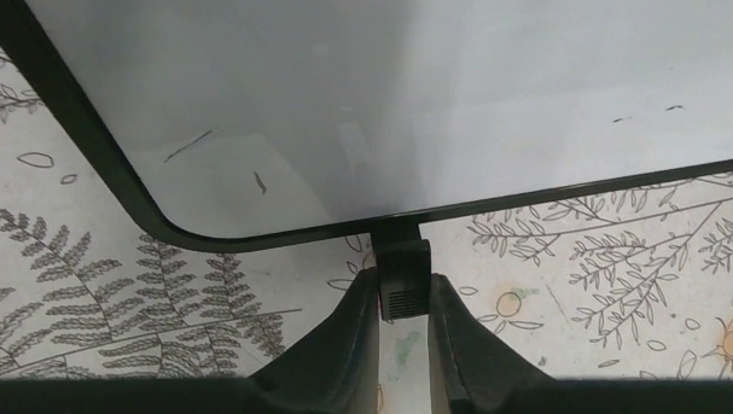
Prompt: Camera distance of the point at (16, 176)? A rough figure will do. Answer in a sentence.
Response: The camera is separated from the point at (16, 176) by 15 cm.

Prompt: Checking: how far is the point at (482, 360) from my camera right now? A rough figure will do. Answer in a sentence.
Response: Seen from the camera, the point at (482, 360) lies at a depth of 8 cm.

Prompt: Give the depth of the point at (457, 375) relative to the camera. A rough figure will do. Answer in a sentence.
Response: Looking through the camera, the point at (457, 375) is about 8 cm away.

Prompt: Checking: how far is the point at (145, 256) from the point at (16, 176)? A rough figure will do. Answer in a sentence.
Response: Taking depth into account, the point at (145, 256) and the point at (16, 176) are 4 cm apart.

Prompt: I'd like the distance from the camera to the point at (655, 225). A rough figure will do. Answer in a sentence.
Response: The depth of the point at (655, 225) is 17 cm.

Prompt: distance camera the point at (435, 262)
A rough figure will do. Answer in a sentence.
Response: In this image, the depth of the point at (435, 262) is roughly 16 cm.

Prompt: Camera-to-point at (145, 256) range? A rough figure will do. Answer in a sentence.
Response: The point at (145, 256) lies at roughly 15 cm from the camera.

